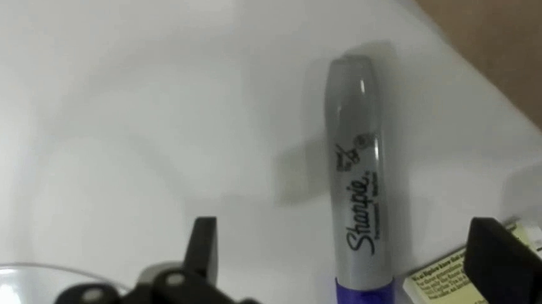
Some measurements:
Tell me if the point at column 178, row 41 is farther away than the point at column 123, row 240. Answer: no
Give the depth of the point at column 317, row 4 relative to the camera. A rough figure will do. Answer: 158 millimetres or so.
I'd like the distance from the camera to the point at column 491, row 78. A rough figure will do. Answer: Its depth is about 164 millimetres.
What distance separates the point at column 449, row 227 from the camera? A rough figure will do. Answer: Roughly 183 millimetres.
Work out how far the point at column 343, row 181 is from the camera's viewpoint. A rough figure will do. Answer: Its depth is about 170 millimetres.
How far off is the point at column 265, row 211 from whoever took this picture? A rough figure will do. Answer: Looks like 184 millimetres.
What's the spatial distance between the point at column 317, row 4 and the point at column 449, row 227? A rough figure will do. Answer: Looks like 99 millimetres.
need distance the point at column 178, row 41 to the point at column 123, row 240
A rough figure will do. Answer: It's about 86 millimetres.
